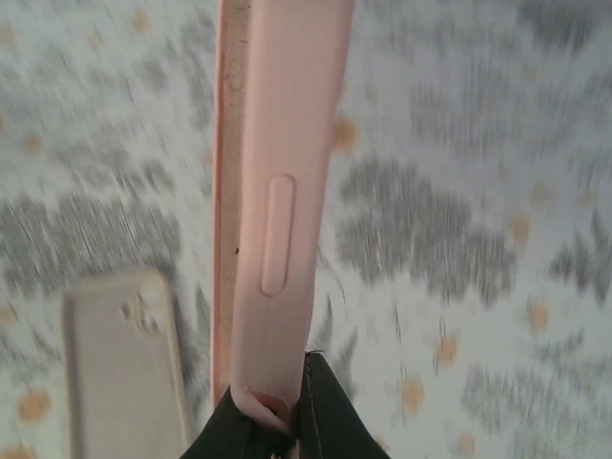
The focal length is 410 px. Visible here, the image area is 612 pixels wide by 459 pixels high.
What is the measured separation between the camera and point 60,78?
320 millimetres

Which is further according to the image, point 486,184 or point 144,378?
point 486,184

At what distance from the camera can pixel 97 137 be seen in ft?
1.006

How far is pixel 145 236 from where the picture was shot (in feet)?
0.943

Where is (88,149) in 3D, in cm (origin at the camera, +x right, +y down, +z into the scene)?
(-16.7, -6.1, 30.4)

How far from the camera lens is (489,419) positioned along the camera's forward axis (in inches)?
10.18

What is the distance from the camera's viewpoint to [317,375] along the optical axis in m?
0.079

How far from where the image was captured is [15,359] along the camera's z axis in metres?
0.266

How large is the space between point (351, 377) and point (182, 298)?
0.123 metres

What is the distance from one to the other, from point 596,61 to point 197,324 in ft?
1.132

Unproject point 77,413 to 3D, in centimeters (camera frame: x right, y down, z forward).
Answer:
(-15.0, 12.0, 25.8)

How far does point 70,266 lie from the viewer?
0.925ft

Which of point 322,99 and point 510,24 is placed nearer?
point 322,99

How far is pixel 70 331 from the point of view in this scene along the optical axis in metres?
0.271

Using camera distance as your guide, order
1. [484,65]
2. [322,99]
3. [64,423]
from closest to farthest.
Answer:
[322,99]
[64,423]
[484,65]

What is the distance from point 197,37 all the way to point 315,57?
12.59 inches

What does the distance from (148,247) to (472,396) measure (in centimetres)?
23.4

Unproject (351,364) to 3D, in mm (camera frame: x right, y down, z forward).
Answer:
(28, 86, 266)

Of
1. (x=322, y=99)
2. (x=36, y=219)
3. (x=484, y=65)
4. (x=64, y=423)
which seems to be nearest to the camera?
(x=322, y=99)

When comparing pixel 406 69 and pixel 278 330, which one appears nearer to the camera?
pixel 278 330

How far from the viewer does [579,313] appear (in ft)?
0.900

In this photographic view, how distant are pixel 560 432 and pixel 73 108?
0.404 meters

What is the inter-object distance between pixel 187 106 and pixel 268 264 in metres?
0.286
